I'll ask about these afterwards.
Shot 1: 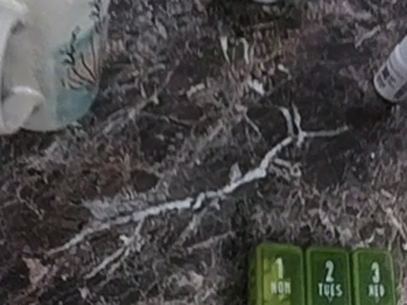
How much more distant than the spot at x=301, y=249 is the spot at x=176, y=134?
4.8 centimeters.
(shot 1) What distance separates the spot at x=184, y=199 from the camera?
28.7 centimeters.
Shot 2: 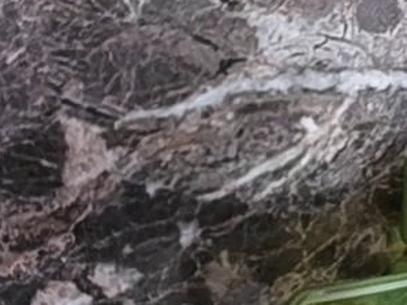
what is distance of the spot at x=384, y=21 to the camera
12.0 centimeters.
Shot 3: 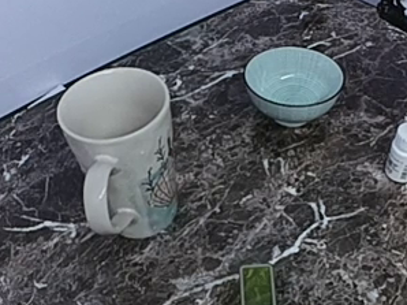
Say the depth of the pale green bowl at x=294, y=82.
54.4 centimeters.
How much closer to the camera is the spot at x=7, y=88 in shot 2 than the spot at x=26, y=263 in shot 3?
33.3 centimeters.
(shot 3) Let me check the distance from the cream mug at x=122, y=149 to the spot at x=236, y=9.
46.8 centimeters.
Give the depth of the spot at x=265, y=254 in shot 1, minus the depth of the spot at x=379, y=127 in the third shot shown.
-26.6 centimeters.
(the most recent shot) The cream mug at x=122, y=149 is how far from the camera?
34.2 centimeters.
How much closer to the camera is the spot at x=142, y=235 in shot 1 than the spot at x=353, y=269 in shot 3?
12.7 centimeters.
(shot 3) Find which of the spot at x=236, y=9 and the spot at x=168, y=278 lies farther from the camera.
The spot at x=236, y=9.
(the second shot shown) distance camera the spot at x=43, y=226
9.7 centimeters.
